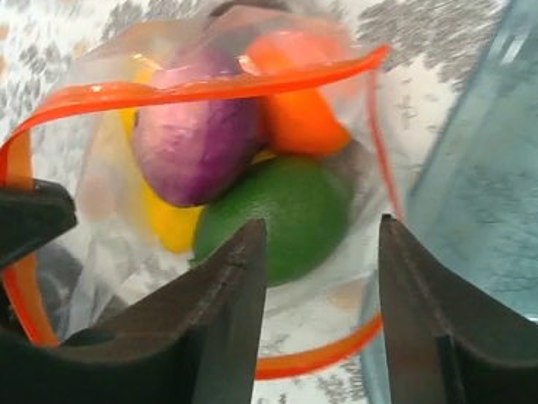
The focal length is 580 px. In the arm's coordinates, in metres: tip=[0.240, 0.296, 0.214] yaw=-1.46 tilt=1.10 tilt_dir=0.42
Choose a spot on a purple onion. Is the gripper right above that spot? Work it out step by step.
Purple onion: pixel (191, 146)
Spot straight below the gripper: (510, 237)
Gap right in the picture ≈ -0.100 m
Gap up in the picture ≈ 0.038 m
Picture right, in the arm's axes = (cos(yaw), sin(yaw)) = (cos(-1.46), sin(-1.46)) = (0.111, -0.994)
Picture up, in the arm's axes = (-sin(yaw), cos(yaw)) = (0.994, 0.111)
Move = gap right × picture right + gap up × picture up = -0.100 × (0.111, -0.994) + 0.038 × (0.994, 0.111) = (0.027, 0.104) m
New position = tip + move = (0.240, 0.296) + (0.027, 0.104) = (0.267, 0.400) m
Length of the move = √(0.027² + 0.104²) = 0.107 m
Lined up (within 0.02 m)? 0.107 ≥ 0.02, so no
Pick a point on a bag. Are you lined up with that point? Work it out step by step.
Bag: pixel (156, 127)
Spot straight below the gripper: (510, 237)
Gap right in the picture ≈ -0.114 m
Gap up in the picture ≈ 0.047 m
Picture right, in the arm's axes = (cos(yaw), sin(yaw)) = (cos(-1.46), sin(-1.46)) = (0.111, -0.994)
Picture up, in the arm's axes = (-sin(yaw), cos(yaw)) = (0.994, 0.111)
Move = gap right × picture right + gap up × picture up = -0.114 × (0.111, -0.994) + 0.047 × (0.994, 0.111) = (0.034, 0.119) m
New position = tip + move = (0.240, 0.296) + (0.034, 0.119) = (0.274, 0.415) m
Length of the move = √(0.034² + 0.119²) = 0.124 m
Lined up (within 0.02 m)? 0.124 ≥ 0.02, so no
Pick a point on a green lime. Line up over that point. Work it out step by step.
Green lime: pixel (302, 200)
Spot straight below the gripper: (510, 237)
Gap right in the picture ≈ -0.079 m
Gap up in the picture ≈ 0.018 m
Picture right, in the arm's axes = (cos(yaw), sin(yaw)) = (cos(-1.46), sin(-1.46)) = (0.111, -0.994)
Picture up, in the arm's axes = (-sin(yaw), cos(yaw)) = (0.994, 0.111)
Move = gap right × picture right + gap up × picture up = -0.079 × (0.111, -0.994) + 0.018 × (0.994, 0.111) = (0.009, 0.081) m
New position = tip + move = (0.240, 0.296) + (0.009, 0.081) = (0.249, 0.377) m
Length of the move = √(0.009² + 0.081²) = 0.081 m
Lined up to begin with (within 0.02 m)? 0.081 ≥ 0.02, so no
